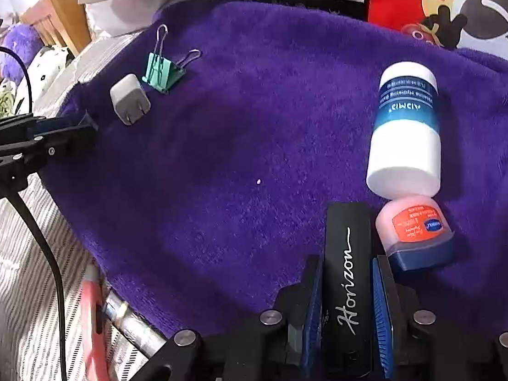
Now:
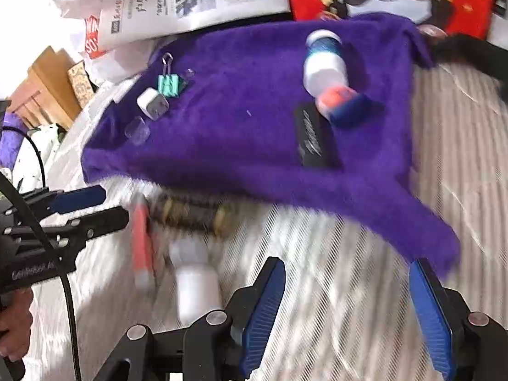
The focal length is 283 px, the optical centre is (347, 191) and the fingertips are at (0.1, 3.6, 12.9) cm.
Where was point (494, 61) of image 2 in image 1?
out of view
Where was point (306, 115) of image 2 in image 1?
[349, 239]
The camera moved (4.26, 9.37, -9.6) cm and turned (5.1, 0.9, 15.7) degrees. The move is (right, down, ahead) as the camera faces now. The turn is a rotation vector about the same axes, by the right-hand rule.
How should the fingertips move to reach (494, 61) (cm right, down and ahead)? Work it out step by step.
Match in image 1: out of view, so can't triangulate
Estimated depth ≈ 24.6 cm
Right of the camera ≈ 15.4 cm
Down from the camera ≈ -13.7 cm
From the fingertips = (right, down, depth) − fingertips = (15.4, -13.7, 24.6) − (0.1, 3.6, 12.9) = (15.3, -17.3, 11.7) cm
Would the fingertips close on that exact spot? no
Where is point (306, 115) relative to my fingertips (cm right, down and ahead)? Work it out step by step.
Match in image 1: (349, 239)
Lens distortion: small
Corrected for the turn = (349, 239) rotated by (-5.1, -0.9, -15.7) degrees = (361, 263)
Disparity in y = 263 − 115 = 148 px
Pixels from centre = 263 − 191 = 72 px
Depth = (focal length × move down − pixels from centre × move ahead) ÷ disparity = (283 × 9.37 − 72 × (-9.6)) ÷ 148 = (2651.71 − (-691.2)) ÷ 148 = 3342.91 ÷ 148 = 22.6 cm
Right of the camera ≈ -3.4 cm
Down from the camera ≈ -6.2 cm
From the fingertips = (right, down, depth) − fingertips = (-3.4, -6.2, 22.6) − (0.1, 3.6, 12.9) = (-3.5, -9.8, 9.7) cm
Would the fingertips close on that exact spot? no
